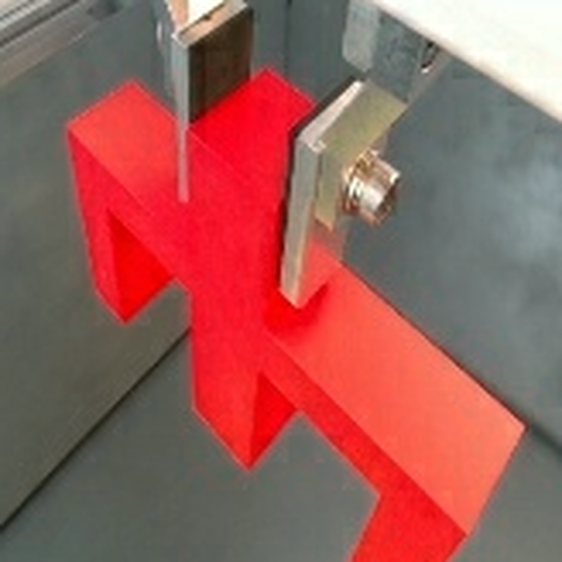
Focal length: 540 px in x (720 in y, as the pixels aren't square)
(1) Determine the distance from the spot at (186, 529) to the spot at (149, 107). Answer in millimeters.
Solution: 268 mm
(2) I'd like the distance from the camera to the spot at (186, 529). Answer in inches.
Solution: 15.4 in, roughly.
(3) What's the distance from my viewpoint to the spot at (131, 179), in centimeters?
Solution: Approximately 18.3 cm.
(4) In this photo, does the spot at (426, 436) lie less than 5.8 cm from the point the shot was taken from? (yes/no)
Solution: no
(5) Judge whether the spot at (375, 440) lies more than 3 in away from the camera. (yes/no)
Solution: yes
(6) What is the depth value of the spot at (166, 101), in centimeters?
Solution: Depth: 48.2 cm.
